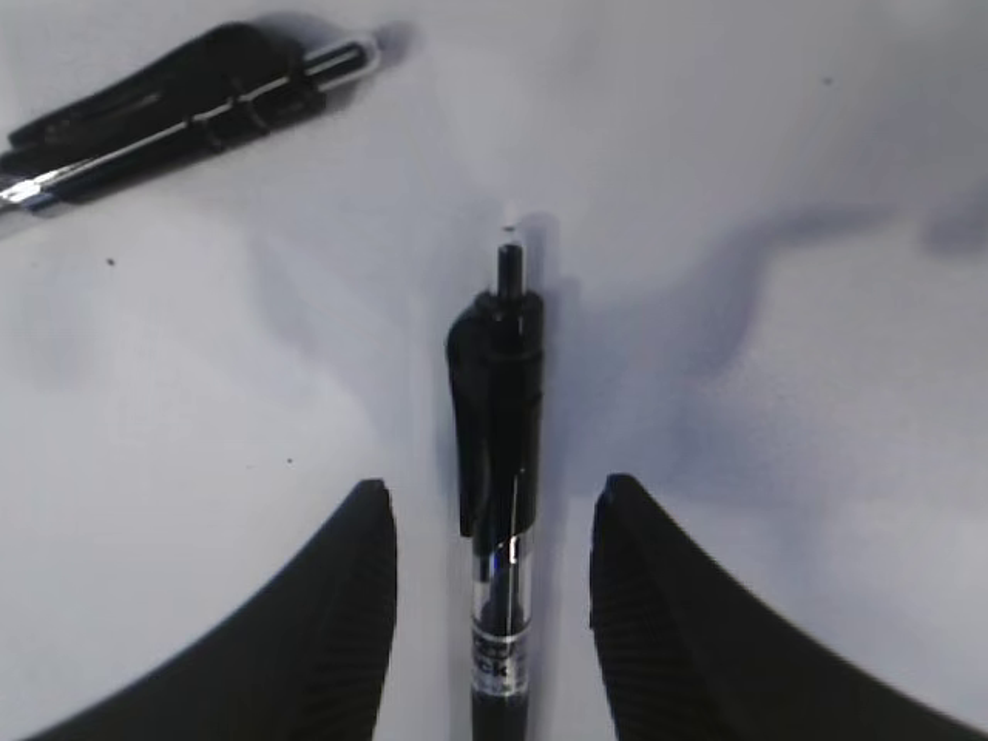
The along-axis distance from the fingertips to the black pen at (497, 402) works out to 10 millimeters.
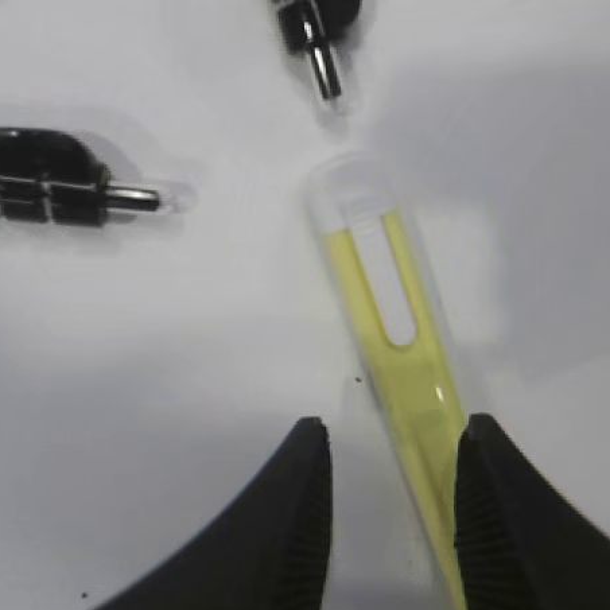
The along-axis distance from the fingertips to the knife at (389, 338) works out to 15 millimeters.
